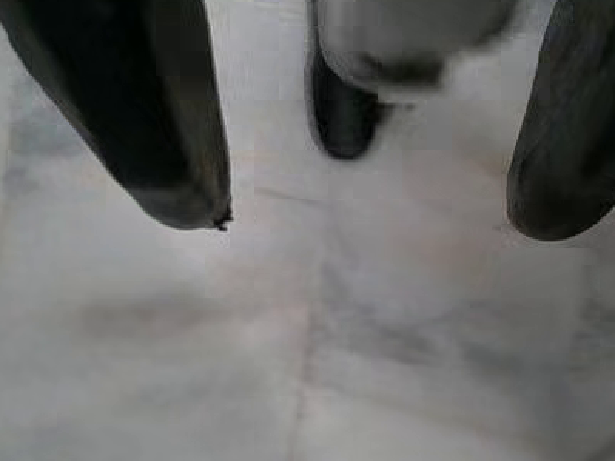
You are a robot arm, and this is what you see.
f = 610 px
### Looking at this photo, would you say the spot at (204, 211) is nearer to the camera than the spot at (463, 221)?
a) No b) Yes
b

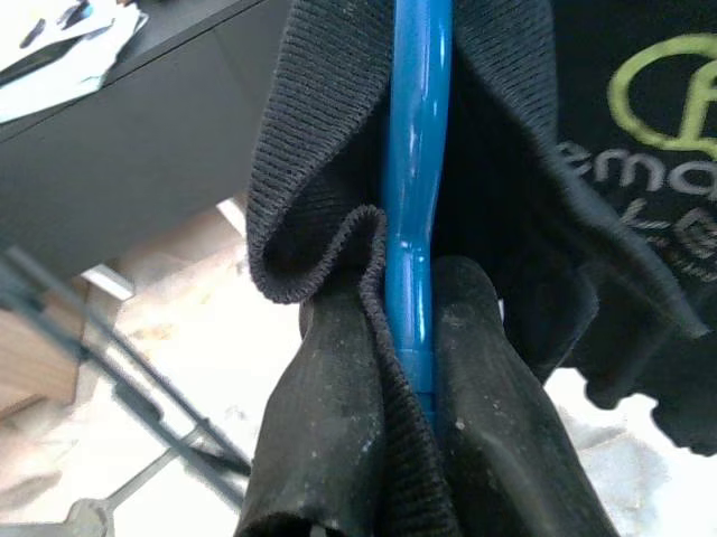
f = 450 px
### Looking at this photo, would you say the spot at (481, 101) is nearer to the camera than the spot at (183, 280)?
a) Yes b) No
a

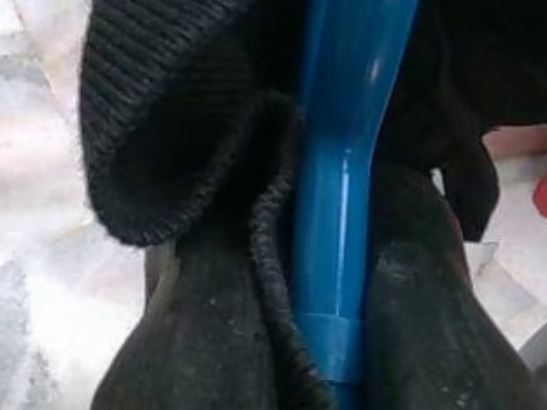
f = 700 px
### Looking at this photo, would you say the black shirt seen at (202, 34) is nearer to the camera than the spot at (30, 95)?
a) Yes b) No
a

